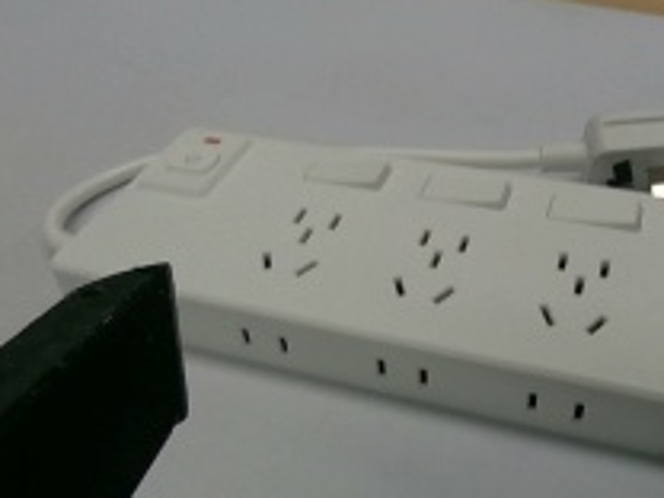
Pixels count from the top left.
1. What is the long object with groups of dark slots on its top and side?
It is a power strip with several outlets.
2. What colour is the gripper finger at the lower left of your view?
Black.
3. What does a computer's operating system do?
It manages the computer's hardware and lets other programs run on it.
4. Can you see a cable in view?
Yes, there is one.
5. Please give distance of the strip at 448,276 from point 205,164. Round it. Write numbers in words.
Eleven centimetres.
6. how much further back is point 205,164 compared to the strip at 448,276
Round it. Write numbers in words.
Six centimetres.
